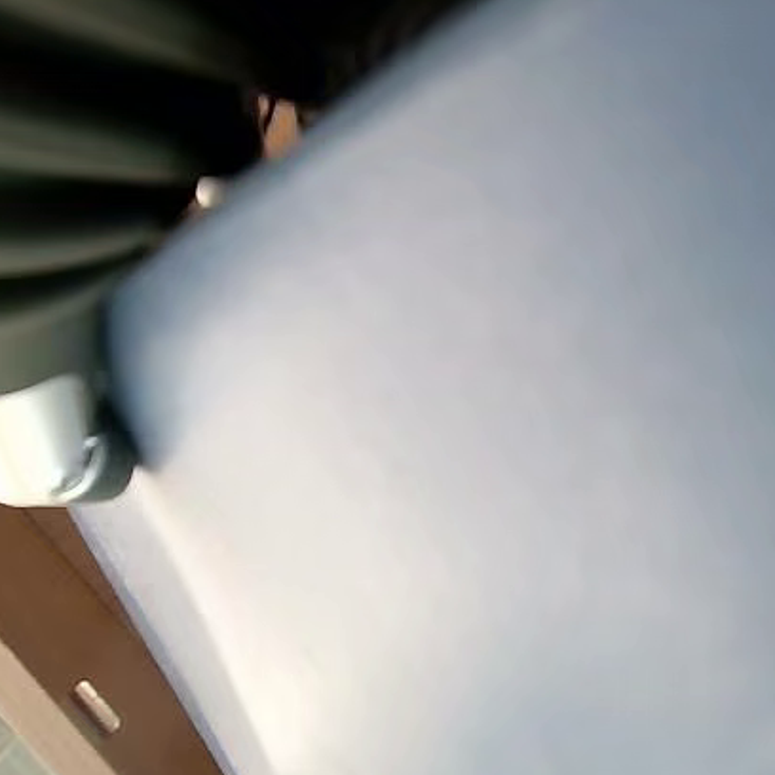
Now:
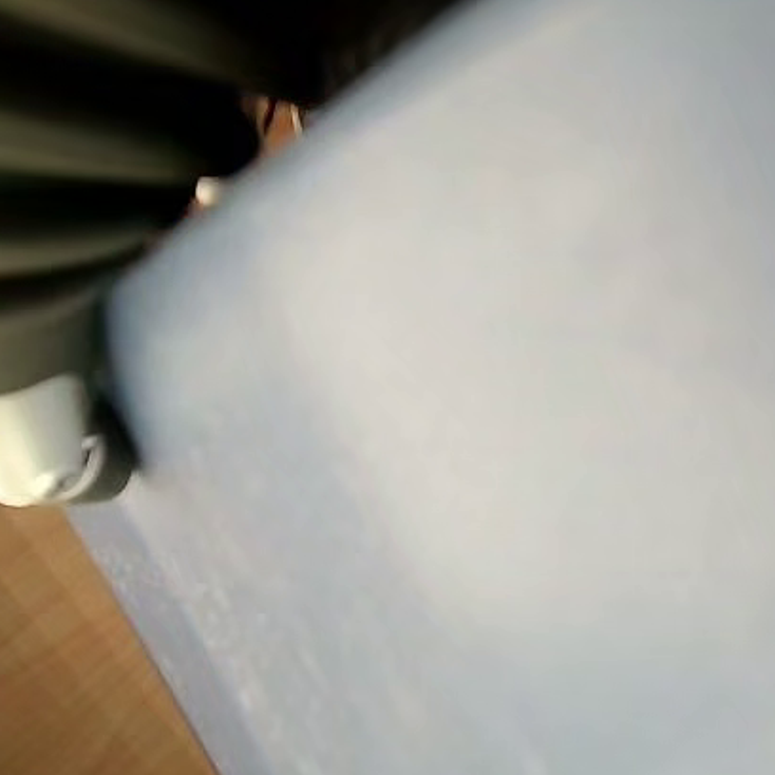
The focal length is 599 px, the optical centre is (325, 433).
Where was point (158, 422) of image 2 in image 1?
moved
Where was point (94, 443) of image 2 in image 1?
on the gripper
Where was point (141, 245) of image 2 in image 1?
on the gripper
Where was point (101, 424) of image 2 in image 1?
on the gripper
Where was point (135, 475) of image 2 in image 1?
on the gripper
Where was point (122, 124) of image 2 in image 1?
on the gripper
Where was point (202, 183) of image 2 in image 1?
on the gripper
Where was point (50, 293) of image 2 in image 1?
on the gripper
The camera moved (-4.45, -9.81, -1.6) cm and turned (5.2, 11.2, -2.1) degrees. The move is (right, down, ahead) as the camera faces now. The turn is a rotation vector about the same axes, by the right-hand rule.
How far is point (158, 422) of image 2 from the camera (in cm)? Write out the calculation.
Match in image 1: it moved, so can't triangulate
Depth ≈ 8.7 cm
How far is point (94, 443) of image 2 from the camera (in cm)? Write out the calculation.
Match in image 1: it moves with the camera, so can't triangulate
Depth ≈ 8.7 cm
